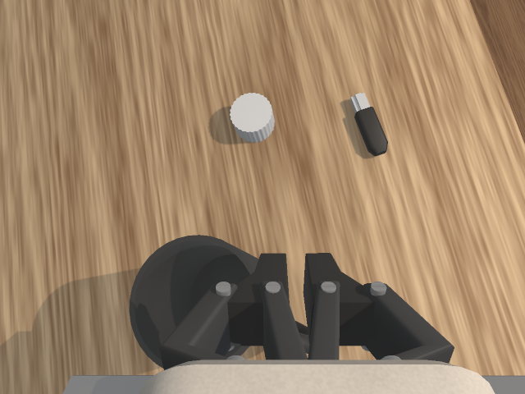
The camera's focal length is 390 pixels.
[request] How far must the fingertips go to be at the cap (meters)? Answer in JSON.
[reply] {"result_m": 0.197}
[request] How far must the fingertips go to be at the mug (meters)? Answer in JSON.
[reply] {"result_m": 0.169}
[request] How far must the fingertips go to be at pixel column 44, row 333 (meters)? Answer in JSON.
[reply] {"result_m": 0.275}
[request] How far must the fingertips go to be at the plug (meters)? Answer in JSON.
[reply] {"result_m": 0.205}
